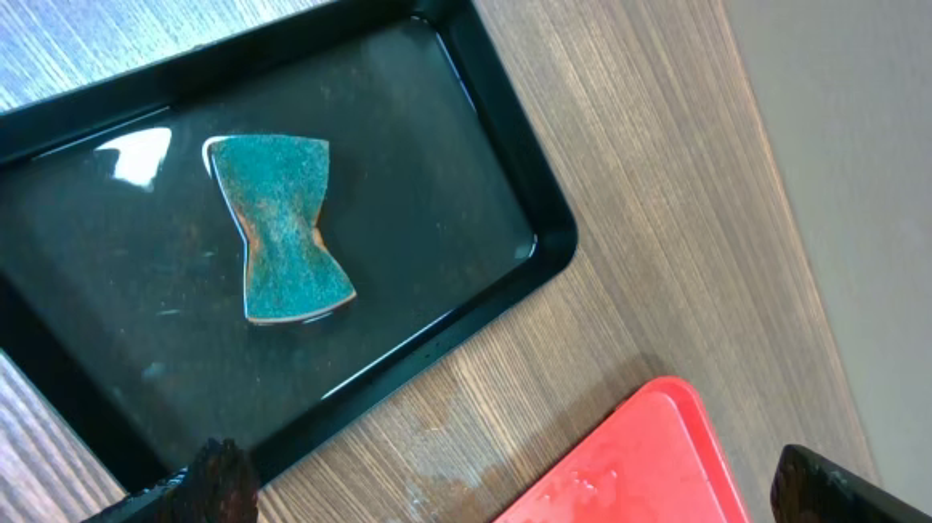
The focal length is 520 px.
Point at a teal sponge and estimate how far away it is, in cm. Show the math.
Location: (287, 249)
Opposite edges: (264, 135), (298, 321)
Apparent size = √((298 - 264)² + (321 - 135)²) = 189 px
Real size ≈ 9.3 cm
Depth = focal length · real size / apparent size = 520 · 9.3 / 189 = 25.6 cm
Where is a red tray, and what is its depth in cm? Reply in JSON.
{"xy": [644, 498], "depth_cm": 42.1}
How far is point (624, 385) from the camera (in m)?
0.411
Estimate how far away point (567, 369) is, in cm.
38.3
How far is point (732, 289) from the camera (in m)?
0.473
